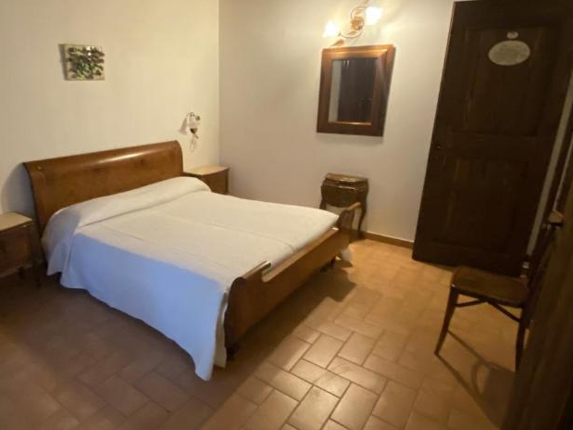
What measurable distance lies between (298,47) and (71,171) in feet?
8.20

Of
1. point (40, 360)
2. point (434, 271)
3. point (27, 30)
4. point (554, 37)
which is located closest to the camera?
point (40, 360)

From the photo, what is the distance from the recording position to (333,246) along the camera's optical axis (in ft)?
9.41

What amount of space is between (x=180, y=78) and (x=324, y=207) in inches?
79.7

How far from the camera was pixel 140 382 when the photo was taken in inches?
73.3

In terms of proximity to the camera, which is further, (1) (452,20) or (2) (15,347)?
(1) (452,20)

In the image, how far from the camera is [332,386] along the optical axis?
6.55ft

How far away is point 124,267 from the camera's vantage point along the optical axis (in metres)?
2.18

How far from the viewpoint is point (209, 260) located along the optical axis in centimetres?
207

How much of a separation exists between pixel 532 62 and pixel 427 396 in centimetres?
236

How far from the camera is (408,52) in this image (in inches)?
134

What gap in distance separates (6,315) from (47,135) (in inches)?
54.0

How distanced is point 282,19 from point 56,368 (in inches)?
143

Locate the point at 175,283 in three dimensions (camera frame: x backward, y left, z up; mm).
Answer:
(-1981, 633, -375)

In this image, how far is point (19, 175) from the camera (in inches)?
99.0

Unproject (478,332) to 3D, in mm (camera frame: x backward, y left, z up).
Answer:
(-2581, -1145, -726)

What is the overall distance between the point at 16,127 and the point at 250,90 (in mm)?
2445

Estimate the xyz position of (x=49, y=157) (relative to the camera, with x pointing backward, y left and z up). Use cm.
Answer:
(-268, 191, 47)

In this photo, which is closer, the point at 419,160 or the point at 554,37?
the point at 554,37

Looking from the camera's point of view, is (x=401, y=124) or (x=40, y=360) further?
(x=401, y=124)

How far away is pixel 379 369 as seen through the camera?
216 centimetres

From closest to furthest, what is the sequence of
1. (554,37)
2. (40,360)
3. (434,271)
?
(40,360), (554,37), (434,271)

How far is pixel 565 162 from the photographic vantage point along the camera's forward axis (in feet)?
9.97
